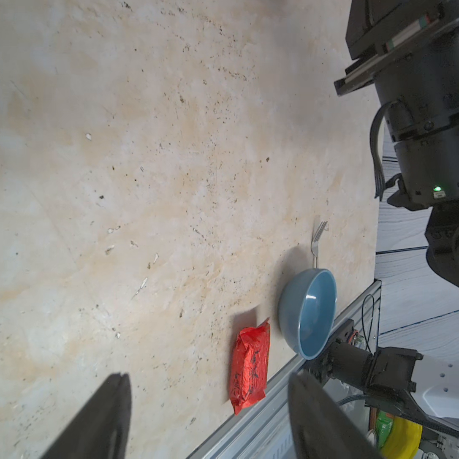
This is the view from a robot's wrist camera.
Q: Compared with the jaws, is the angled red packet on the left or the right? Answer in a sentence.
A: To grasp the angled red packet, the jaws have to slide right.
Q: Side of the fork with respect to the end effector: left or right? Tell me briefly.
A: Measured against the claw, the fork lies right.
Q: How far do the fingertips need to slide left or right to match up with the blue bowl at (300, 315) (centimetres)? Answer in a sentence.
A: Laterally, the blue bowl lies away from the gripper tips by 12 cm right.
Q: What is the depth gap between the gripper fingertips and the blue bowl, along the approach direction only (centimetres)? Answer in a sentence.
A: The blue bowl lies ahead of the gripper tips, along the gripper axis, by 20 cm.
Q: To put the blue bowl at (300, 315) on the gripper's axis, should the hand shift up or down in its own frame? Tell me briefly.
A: Shift down.
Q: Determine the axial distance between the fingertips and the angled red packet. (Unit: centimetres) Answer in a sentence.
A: Counting only the direction the gripper points, the angled red packet is ahead of the jaw tips by 15 cm.
